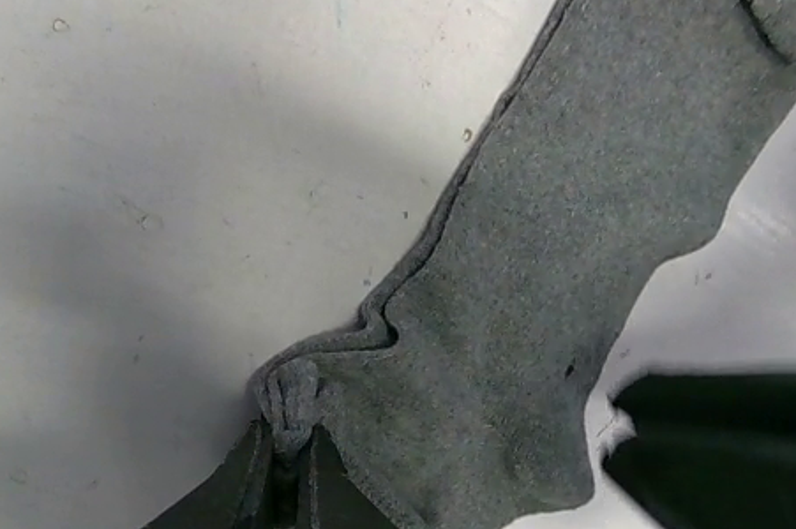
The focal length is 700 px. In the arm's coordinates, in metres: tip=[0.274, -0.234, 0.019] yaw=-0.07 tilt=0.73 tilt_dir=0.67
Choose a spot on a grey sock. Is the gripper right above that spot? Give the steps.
Grey sock: at (682, 43)
Where the gripper would land: (260, 414)
Error right in the image ≈ 0.103 m
Error up in the image ≈ 0.079 m
Image right, in the arm's axes = (cos(yaw), sin(yaw)) = (cos(-0.07), sin(-0.07)) = (0.998, -0.070)
Image up, in the arm's axes = (-sin(yaw), cos(yaw)) = (0.070, 0.998)
Move = error right × image right + error up × image up = 0.103 × (0.998, -0.070) + 0.079 × (0.070, 0.998) = (0.108, 0.072) m
New position = tip + move = (0.274, -0.234) + (0.108, 0.072) = (0.382, -0.162) m
Distance to move = √(0.108² + 0.072²) = 0.130 m
Lined up (within 0.02 m)? 0.130 ≥ 0.02, so no
